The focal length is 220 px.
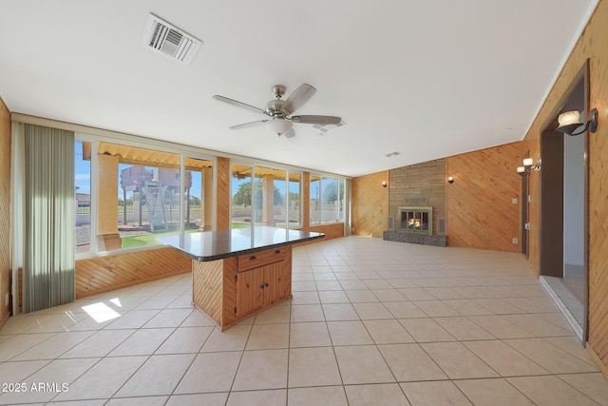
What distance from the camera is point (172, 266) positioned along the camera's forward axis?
389 centimetres

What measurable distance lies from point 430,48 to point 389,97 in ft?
2.63

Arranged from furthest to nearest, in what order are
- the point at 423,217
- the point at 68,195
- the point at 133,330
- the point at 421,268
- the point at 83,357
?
the point at 423,217, the point at 421,268, the point at 68,195, the point at 133,330, the point at 83,357

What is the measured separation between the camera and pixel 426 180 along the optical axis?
694 centimetres

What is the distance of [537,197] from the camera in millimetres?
3740

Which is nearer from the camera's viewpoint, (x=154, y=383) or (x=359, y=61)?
(x=154, y=383)

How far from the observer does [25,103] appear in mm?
2305

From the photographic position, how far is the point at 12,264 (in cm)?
251

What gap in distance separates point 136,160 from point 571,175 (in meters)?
7.72

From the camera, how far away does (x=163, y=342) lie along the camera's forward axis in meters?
2.02

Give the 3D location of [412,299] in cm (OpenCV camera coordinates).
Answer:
(144, 127, 290)

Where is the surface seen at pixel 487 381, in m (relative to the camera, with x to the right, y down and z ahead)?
(1.31, 1.28, 1.56)

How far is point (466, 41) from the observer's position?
1864 millimetres

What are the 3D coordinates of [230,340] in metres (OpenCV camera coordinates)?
(-0.69, 1.28, 2.04)

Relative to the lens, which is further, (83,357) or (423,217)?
(423,217)

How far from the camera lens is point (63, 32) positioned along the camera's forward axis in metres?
1.51

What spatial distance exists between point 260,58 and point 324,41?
55 centimetres

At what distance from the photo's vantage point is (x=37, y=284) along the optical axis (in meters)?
2.60

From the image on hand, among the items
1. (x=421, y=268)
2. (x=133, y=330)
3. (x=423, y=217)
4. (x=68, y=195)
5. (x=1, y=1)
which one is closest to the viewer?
(x=1, y=1)

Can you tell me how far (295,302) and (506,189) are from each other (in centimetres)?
622

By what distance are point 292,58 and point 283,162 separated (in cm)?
400

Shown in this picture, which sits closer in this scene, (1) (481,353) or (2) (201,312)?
(1) (481,353)

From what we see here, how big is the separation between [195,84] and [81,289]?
3.14 meters
